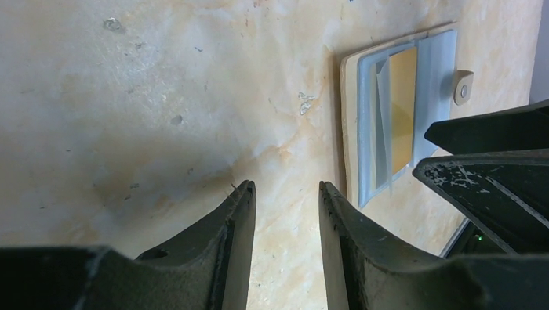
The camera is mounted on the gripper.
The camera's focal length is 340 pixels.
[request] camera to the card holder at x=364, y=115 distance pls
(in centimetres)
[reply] 19.8cm
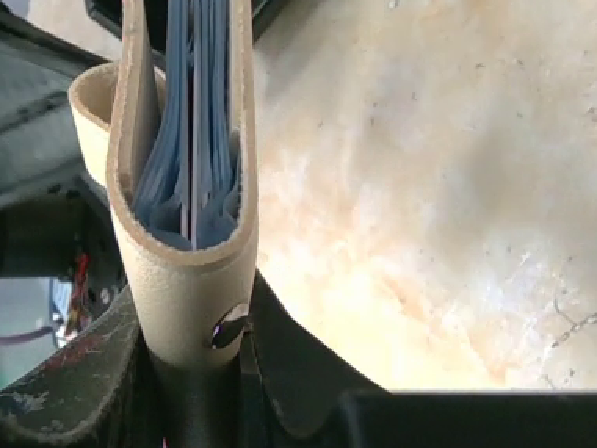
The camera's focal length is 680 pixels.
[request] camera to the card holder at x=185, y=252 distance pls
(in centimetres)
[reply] 8.0cm
